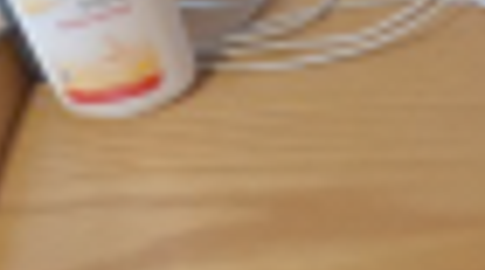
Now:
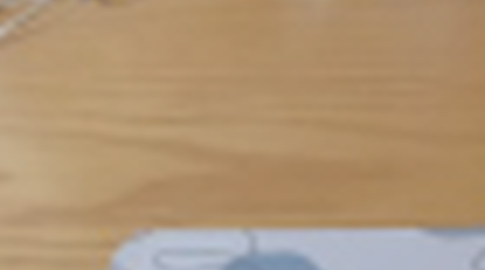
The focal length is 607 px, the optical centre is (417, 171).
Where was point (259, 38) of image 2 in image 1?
out of view
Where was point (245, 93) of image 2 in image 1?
out of view
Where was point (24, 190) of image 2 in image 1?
out of view
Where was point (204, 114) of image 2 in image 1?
out of view
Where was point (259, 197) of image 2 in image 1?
out of view
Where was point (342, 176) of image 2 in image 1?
out of view
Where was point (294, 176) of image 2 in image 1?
out of view
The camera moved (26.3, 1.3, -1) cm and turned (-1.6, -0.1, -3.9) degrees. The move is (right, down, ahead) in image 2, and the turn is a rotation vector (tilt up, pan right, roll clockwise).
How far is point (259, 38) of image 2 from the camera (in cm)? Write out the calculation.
In image 1: out of view, so can't triangulate
Estimated depth ≈ 33.0 cm
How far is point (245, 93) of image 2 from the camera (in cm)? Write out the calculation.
In image 1: out of view, so can't triangulate
Estimated depth ≈ 30.3 cm
